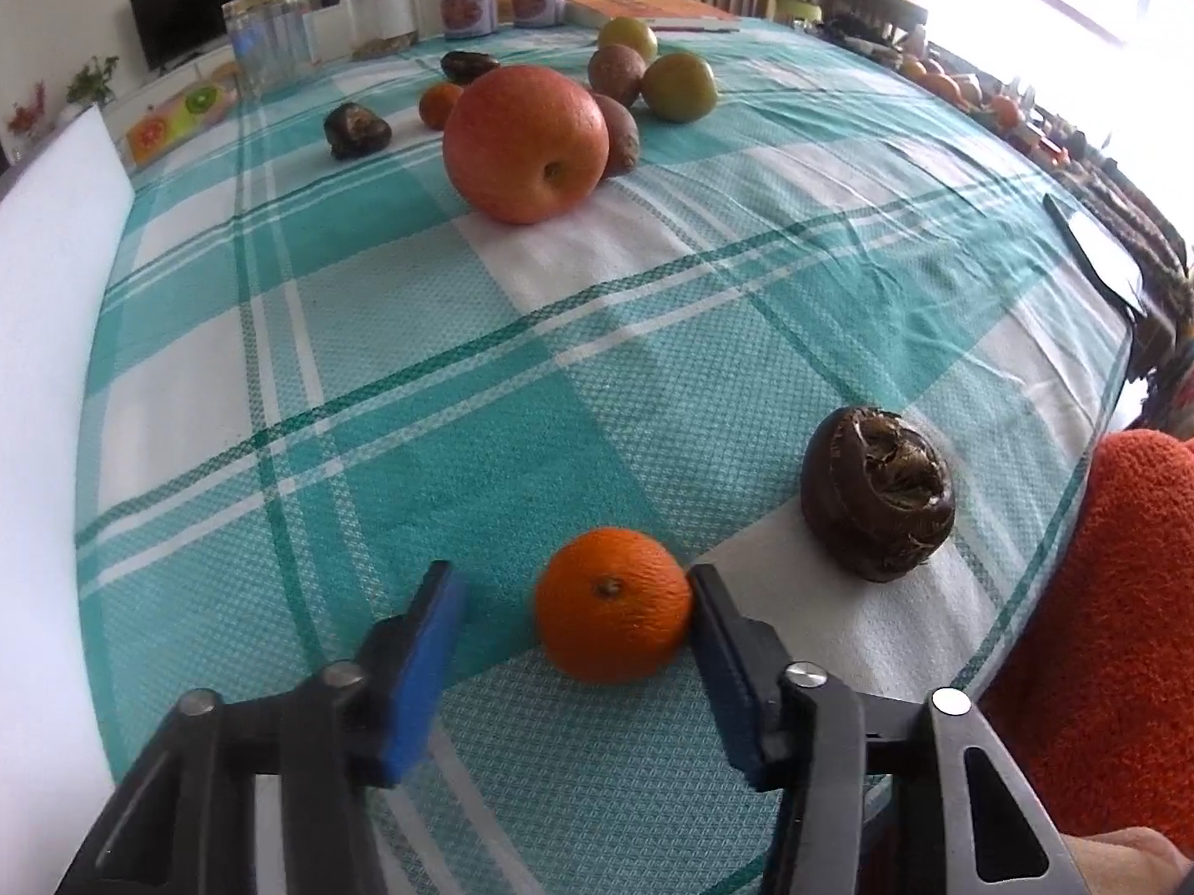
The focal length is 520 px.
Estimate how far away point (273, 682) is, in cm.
10.7
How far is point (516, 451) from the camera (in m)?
0.14
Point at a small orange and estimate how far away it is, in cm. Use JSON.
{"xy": [614, 606], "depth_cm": 10.0}
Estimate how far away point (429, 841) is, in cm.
8.9
